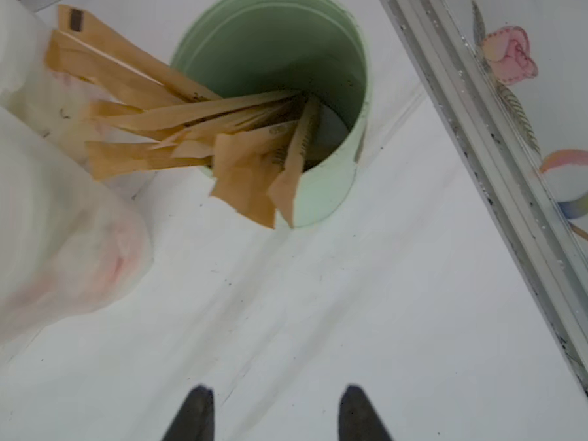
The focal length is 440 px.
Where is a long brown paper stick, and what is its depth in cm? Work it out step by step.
Location: (80, 25)
Opposite edges: (57, 11), (202, 100)
Size in the image = √((202 - 57)² + (100 - 11)²) = 170 px
Physical size ≈ 7.7 cm
Depth = focal length · physical size / size in the image = 440 · 7.7 / 170 = 19.9 cm
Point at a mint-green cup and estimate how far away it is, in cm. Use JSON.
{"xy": [276, 38], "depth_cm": 27.8}
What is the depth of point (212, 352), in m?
0.34
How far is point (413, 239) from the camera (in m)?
0.34
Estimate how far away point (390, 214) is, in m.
0.34
